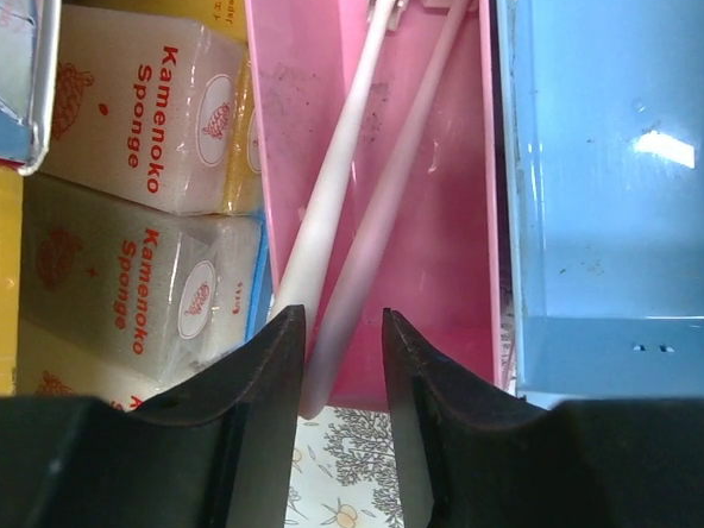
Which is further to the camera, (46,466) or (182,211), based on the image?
(182,211)

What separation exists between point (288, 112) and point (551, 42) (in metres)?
0.102

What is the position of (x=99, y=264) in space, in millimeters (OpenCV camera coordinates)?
(-107, 0, 195)

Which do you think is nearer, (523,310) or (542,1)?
(523,310)

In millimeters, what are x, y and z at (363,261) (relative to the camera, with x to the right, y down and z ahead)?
(4, -1, 148)

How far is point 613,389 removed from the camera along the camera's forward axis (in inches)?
4.94

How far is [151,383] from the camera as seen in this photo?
19.8cm

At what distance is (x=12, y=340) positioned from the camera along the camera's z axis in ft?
0.400

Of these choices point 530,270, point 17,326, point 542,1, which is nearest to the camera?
point 17,326

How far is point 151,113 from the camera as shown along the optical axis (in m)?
0.172

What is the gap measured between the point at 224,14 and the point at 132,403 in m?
0.168

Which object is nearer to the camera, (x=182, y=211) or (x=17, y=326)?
(x=17, y=326)

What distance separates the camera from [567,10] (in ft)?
0.553

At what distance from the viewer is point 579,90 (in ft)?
0.563

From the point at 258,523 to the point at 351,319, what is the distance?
0.236ft

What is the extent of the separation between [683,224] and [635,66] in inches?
2.31

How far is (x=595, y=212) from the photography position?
17.7 centimetres

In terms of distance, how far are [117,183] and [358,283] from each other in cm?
11.0

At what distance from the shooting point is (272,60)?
151 millimetres

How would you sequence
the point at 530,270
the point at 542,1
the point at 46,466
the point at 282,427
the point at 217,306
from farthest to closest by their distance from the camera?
the point at 217,306
the point at 542,1
the point at 530,270
the point at 282,427
the point at 46,466

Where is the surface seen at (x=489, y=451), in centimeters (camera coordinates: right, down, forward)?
(1.3, 1.8, 4.5)

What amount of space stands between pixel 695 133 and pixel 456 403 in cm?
14.9

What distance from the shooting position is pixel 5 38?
0.075m
